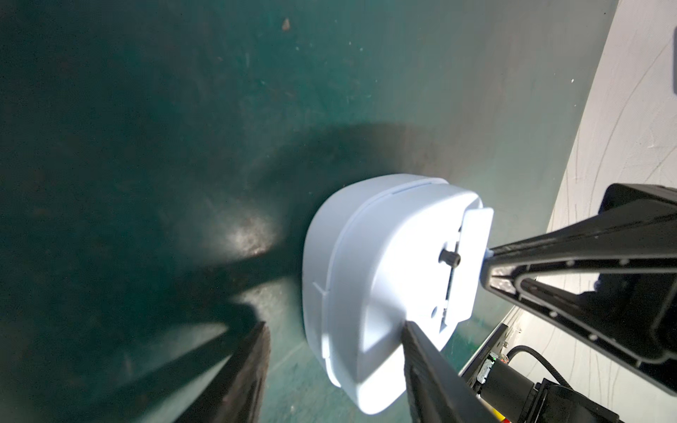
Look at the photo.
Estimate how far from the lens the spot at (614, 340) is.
About 9.7 cm.
